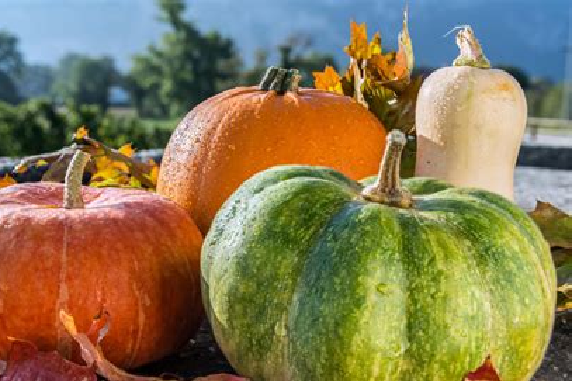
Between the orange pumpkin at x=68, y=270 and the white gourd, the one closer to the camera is the orange pumpkin.
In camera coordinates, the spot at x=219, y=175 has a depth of 104.2 centimetres.
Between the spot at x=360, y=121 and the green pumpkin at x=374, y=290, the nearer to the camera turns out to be the green pumpkin at x=374, y=290.
